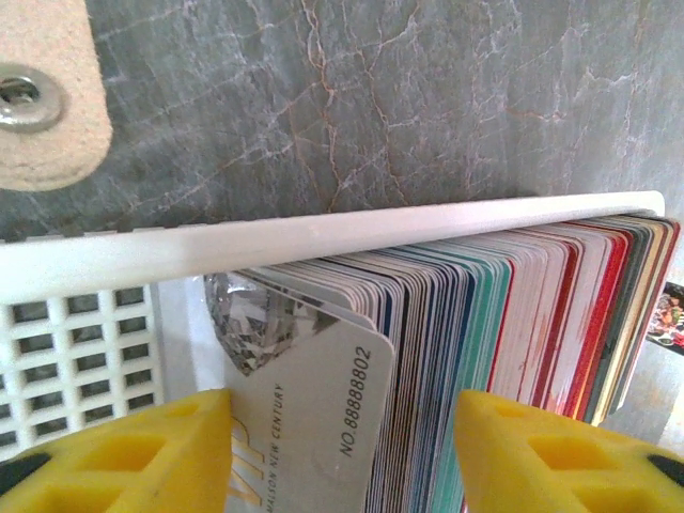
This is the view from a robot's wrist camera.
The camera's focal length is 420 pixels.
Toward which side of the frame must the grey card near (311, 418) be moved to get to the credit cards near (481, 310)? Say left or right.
Right
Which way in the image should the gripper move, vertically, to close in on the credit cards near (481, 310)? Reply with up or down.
Up
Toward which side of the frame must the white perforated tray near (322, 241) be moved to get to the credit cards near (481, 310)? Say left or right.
Right
